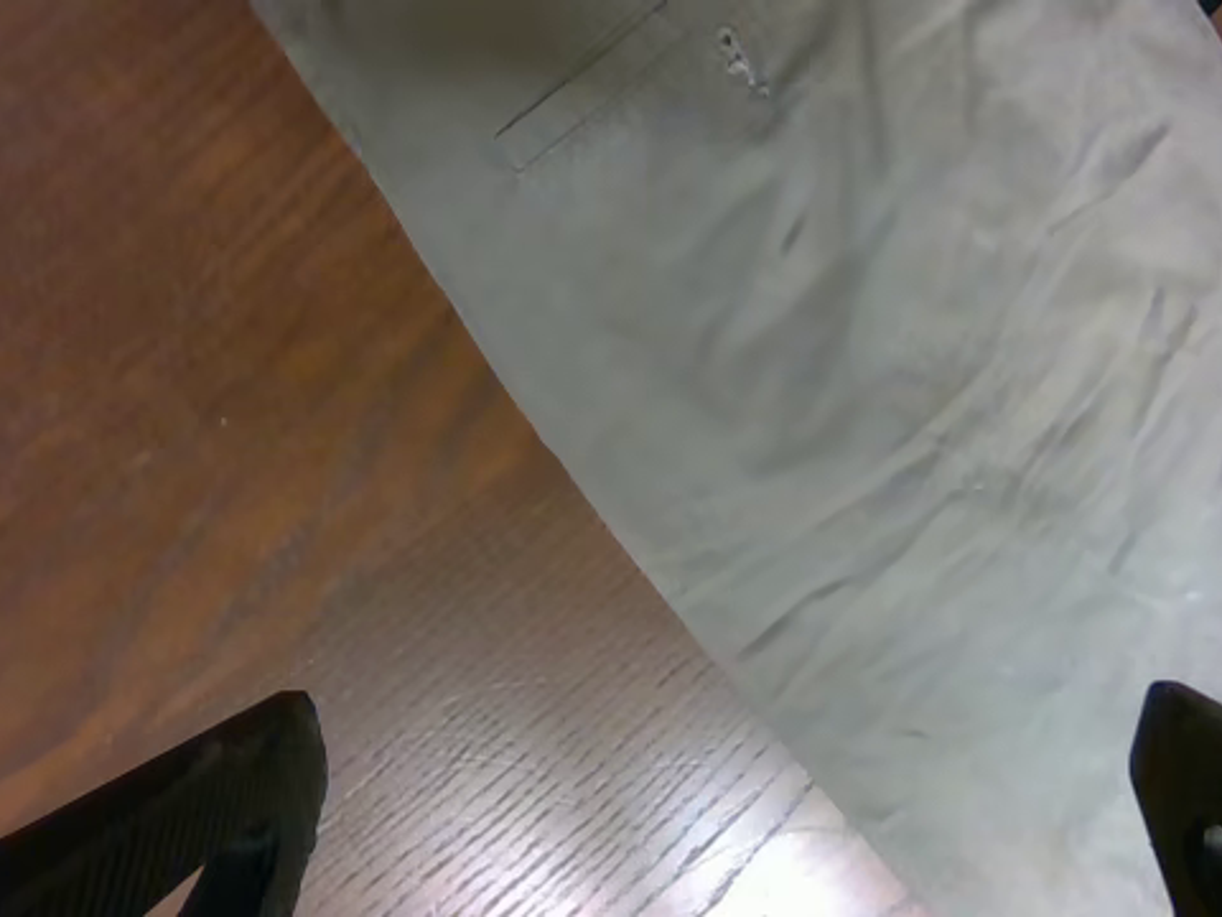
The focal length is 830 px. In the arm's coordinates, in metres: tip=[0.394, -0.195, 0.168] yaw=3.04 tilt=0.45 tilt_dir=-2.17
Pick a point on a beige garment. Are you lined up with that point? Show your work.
Beige garment: pixel (945, 329)
Spot straight below the gripper: (599, 545)
Gap right in the picture: about 0.105 m
Gap up in the picture: about 0.069 m
Picture right, in the arm's axes = (cos(yaw), sin(yaw)) = (cos(3.04), sin(3.04)) = (-0.995, 0.101)
Picture up, in the arm's axes = (-sin(yaw), cos(yaw)) = (-0.101, -0.995)
Move = gap right * picture right + gap up * picture up = 0.105 * (-0.995, 0.101) + 0.069 * (-0.101, -0.995) = (-0.111, -0.058) m
Target = tip + move = (0.394, -0.195) + (-0.111, -0.058) = (0.283, -0.253) m
Length of the move = sqrt((-0.111)^2 + (-0.058)^2) = 0.125 m
Lined up (within 0.02 m)? 0.125 >= 0.02, so no
